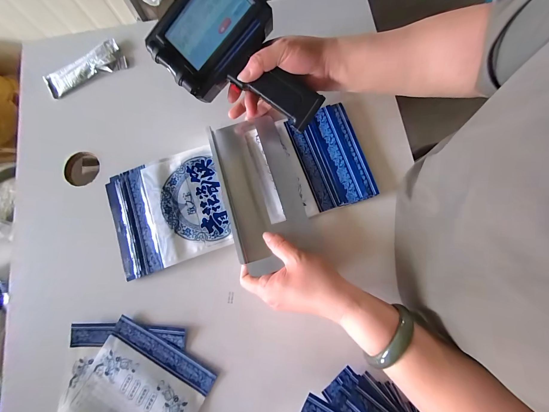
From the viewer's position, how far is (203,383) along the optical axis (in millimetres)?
294

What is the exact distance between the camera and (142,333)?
0.309 metres

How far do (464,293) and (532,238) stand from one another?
0.222 feet

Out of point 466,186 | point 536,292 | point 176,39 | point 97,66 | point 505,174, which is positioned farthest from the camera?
point 97,66

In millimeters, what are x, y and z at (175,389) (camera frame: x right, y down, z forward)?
(-124, 229, 292)

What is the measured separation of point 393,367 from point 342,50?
0.352m

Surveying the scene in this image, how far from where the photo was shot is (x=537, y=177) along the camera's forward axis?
0.550 feet

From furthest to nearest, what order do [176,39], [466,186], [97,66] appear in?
[97,66] → [176,39] → [466,186]

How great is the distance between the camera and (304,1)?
42.2 centimetres

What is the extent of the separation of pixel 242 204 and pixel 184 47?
0.206m

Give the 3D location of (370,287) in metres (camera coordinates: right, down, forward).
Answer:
(0.123, 0.104, 0.299)

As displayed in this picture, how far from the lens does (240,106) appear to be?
0.340 meters

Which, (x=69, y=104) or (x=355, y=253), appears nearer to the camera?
(x=355, y=253)

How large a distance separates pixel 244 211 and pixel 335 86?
0.701 feet

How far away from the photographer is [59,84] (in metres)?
0.381

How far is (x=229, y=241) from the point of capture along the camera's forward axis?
324 mm

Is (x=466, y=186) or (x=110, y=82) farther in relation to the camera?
(x=110, y=82)

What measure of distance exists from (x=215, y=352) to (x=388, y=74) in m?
0.424

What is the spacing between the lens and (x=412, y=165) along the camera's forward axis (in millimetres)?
344

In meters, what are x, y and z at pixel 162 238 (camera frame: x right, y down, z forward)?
(-0.156, 0.045, 0.325)

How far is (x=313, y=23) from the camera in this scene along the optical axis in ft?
1.534

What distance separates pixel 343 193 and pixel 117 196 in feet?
1.085

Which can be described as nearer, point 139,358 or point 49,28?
point 139,358
